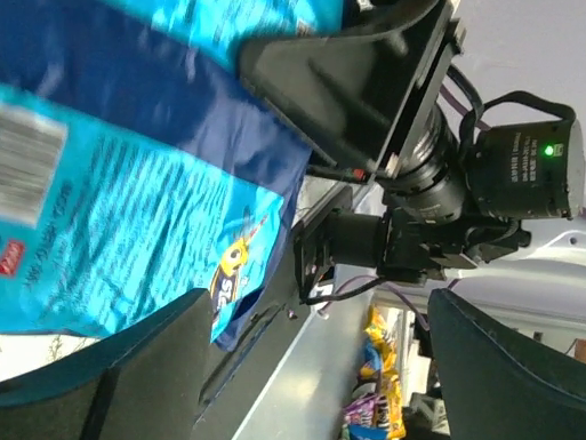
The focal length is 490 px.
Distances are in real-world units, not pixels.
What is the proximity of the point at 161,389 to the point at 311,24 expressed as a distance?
16.6cm

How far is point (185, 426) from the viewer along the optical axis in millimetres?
120

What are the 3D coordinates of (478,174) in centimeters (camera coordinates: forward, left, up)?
(29.9, -11.6, 2.8)

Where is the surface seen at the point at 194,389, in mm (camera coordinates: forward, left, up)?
(129, 25, -44)

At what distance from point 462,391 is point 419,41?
17.5 cm

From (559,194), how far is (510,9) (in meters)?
0.531

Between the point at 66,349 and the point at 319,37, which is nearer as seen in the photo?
the point at 319,37

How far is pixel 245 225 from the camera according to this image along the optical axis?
210 millimetres

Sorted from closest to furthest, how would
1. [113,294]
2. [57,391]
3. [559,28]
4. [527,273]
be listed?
[57,391] → [113,294] → [527,273] → [559,28]

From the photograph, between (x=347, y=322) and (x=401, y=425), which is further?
(x=401, y=425)

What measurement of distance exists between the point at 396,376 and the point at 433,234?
58.8cm

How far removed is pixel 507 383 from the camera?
0.082m

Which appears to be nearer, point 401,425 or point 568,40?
point 568,40

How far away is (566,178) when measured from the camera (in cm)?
26.5

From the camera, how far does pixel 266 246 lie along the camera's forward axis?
0.224 m

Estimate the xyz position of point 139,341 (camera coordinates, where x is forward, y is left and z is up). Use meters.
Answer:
(0.100, 0.030, -0.024)

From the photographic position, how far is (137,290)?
0.586 ft

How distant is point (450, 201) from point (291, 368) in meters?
0.295

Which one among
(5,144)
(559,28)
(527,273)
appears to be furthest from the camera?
(559,28)

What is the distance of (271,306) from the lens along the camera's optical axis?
0.460m

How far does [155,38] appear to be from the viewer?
16.8 cm

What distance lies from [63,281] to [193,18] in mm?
99

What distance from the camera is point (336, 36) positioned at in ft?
0.685
